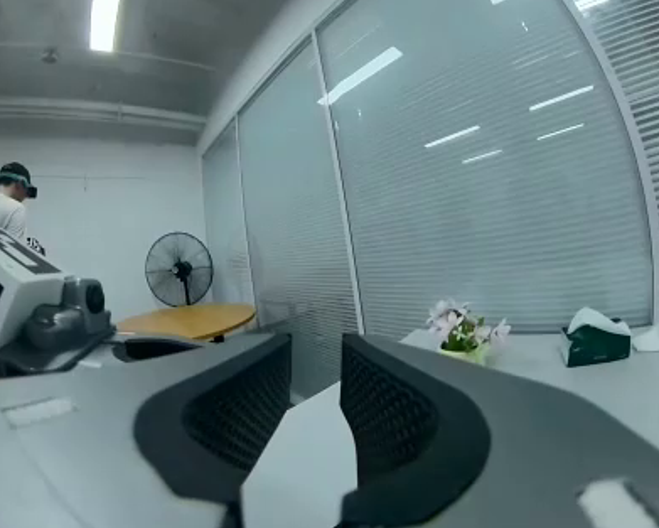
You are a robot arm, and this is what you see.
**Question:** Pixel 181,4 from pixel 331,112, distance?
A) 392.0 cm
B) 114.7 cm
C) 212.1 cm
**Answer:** C

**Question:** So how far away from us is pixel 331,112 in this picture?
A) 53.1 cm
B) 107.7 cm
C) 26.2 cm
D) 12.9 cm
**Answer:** B

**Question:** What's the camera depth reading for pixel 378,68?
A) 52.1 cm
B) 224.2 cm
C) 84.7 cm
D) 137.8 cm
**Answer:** C

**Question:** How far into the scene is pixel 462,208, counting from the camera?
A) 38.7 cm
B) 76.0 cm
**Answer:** B

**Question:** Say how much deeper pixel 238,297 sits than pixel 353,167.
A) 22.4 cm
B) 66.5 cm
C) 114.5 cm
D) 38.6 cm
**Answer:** C

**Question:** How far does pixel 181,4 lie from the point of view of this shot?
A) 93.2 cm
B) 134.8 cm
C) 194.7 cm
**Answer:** B

